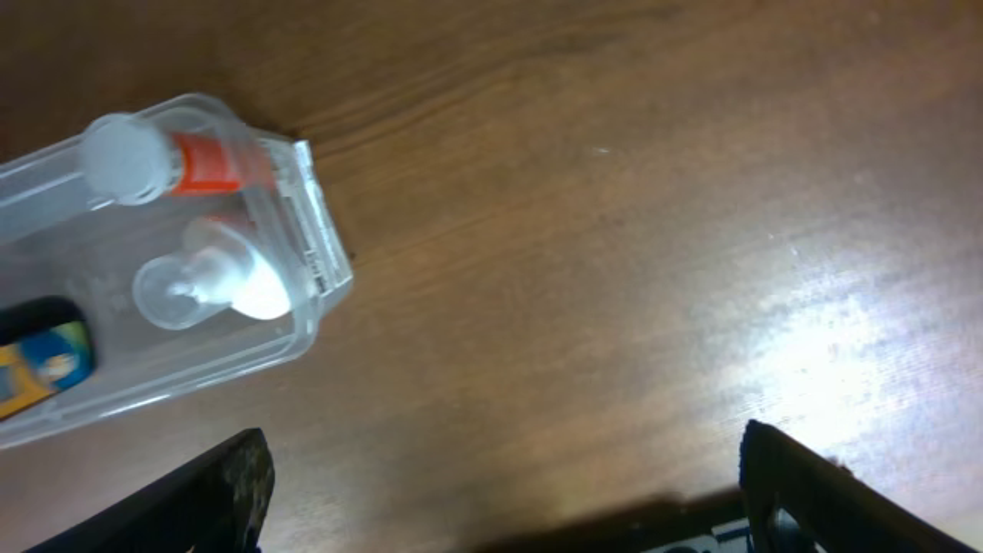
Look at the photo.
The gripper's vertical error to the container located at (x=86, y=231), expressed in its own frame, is 1.8 inches down.
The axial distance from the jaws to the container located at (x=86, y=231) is 10.1 inches.
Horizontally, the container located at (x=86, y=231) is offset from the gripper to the left.
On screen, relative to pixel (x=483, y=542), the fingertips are higher.
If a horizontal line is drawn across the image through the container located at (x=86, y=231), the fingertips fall below it.
